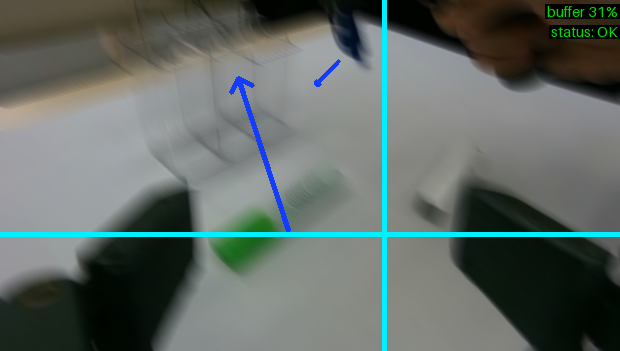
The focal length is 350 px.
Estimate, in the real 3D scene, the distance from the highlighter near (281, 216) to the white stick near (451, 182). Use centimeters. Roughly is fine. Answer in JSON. {"result_cm": 14}
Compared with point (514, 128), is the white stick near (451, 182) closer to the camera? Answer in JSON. {"result": true}
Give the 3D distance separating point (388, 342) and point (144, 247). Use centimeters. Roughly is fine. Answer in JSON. {"result_cm": 17}
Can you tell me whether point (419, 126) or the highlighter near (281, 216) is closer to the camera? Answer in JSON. {"result": "highlighter near (281, 216)"}
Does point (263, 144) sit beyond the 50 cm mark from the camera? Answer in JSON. {"result": false}
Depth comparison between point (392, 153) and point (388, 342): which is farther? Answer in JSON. {"result": "point (392, 153)"}
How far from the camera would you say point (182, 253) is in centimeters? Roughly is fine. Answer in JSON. {"result_cm": 8}
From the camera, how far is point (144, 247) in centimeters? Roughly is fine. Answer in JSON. {"result_cm": 7}
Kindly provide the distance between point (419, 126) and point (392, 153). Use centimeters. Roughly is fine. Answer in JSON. {"result_cm": 7}
